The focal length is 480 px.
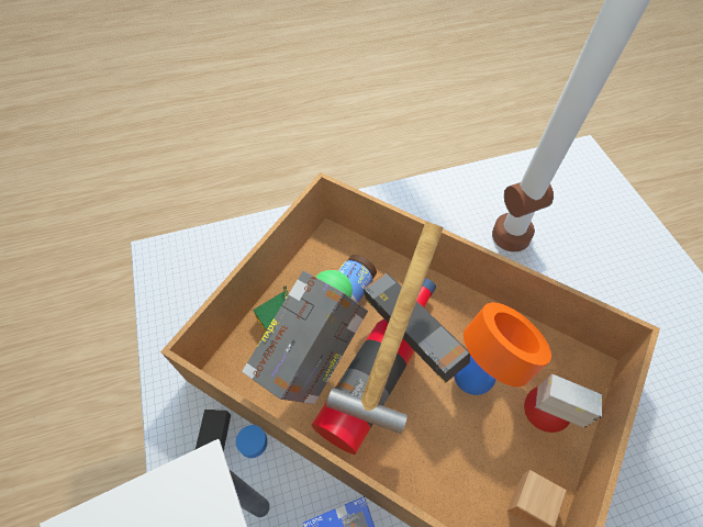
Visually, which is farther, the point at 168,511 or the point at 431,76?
the point at 431,76

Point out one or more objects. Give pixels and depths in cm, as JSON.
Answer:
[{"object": "hammer", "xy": [391, 343], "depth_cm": 64.5}, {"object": "box", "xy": [420, 329], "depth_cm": 69.8}, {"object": "cylinder", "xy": [252, 441], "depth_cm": 71.7}]

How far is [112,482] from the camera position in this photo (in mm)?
1380

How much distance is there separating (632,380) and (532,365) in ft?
0.571

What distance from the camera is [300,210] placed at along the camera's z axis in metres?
0.853

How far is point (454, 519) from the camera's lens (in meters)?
0.668

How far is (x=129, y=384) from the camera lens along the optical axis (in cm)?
153.3

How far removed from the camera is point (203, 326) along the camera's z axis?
29.35 inches

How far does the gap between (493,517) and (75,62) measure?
2698mm

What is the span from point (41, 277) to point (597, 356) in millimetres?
1783

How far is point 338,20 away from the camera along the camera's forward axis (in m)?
2.610

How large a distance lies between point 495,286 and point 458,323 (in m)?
0.091

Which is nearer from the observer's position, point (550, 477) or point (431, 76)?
point (550, 477)

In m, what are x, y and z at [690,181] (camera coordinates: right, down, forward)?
(1.406, -0.340, 1.942)

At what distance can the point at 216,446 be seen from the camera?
471 millimetres

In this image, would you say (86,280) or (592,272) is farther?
(86,280)

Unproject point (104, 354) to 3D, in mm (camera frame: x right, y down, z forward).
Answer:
(-786, 290, 1591)

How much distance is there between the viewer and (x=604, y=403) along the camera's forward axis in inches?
29.37
